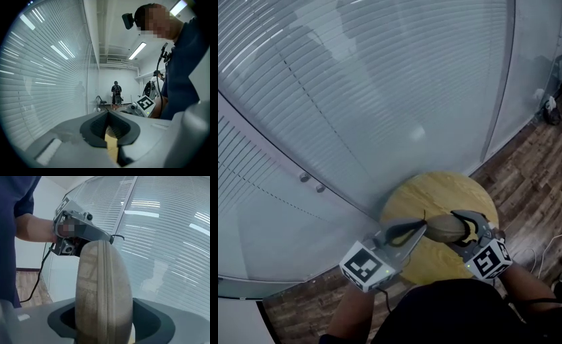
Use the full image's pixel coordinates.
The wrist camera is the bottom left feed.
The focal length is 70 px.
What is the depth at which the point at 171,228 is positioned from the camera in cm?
33.5

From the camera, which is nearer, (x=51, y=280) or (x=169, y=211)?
(x=169, y=211)

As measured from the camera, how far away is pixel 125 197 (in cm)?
53.9

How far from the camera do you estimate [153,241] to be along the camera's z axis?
15.65 inches

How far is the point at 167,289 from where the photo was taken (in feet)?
1.05

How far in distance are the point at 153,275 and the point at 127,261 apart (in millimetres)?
189

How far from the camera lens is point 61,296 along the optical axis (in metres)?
0.94

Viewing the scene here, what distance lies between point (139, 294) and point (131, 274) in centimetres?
14.0

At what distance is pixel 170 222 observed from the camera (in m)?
0.34

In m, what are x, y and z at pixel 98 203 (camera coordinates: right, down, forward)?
(-0.085, -0.652, 0.734)

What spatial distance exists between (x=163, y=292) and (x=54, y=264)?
58.41 inches

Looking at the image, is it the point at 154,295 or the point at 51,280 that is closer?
the point at 154,295

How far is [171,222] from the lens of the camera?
33.6cm

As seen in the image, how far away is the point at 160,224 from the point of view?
0.38 m

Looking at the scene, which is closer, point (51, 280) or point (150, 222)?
point (150, 222)

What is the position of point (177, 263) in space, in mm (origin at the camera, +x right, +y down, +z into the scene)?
(409, 14, 308)

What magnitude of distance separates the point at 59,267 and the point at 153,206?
1332 mm

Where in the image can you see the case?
(101,300)
